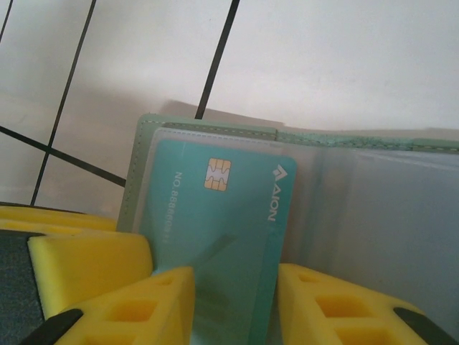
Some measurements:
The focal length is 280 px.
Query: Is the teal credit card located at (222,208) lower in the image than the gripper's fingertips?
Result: no
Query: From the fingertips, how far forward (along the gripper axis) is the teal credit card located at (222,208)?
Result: around 14 millimetres
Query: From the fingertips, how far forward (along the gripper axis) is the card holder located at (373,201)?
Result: around 9 millimetres
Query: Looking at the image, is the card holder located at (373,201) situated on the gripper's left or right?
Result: right
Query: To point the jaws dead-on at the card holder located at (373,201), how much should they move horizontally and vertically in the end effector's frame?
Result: right: 44 millimetres; up: 25 millimetres
